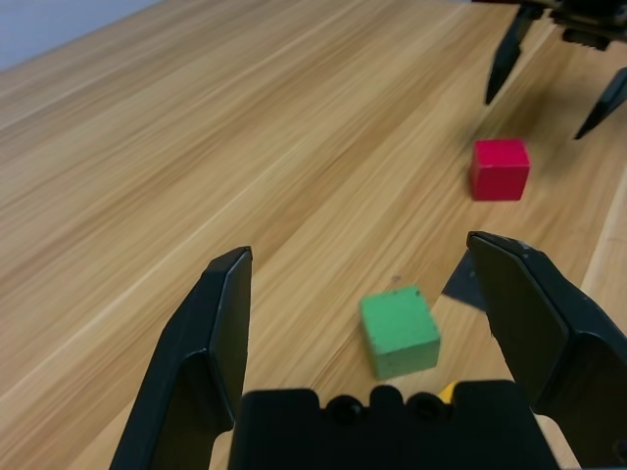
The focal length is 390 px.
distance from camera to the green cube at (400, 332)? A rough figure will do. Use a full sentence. The picture puts the green cube at (400, 332) at a depth of 231 mm.
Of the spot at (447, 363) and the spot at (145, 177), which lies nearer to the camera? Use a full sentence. Between the spot at (447, 363) and the spot at (145, 177), the one more in the foreground is the spot at (447, 363).
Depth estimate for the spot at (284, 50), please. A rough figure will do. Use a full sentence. The picture puts the spot at (284, 50) at a depth of 583 mm.
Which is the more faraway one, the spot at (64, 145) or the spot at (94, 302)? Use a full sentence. Checking the spot at (64, 145) against the spot at (94, 302), the farther from the camera turns out to be the spot at (64, 145).
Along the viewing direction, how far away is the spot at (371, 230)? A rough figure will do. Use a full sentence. Judging by eye, the spot at (371, 230) is 339 mm from the camera.
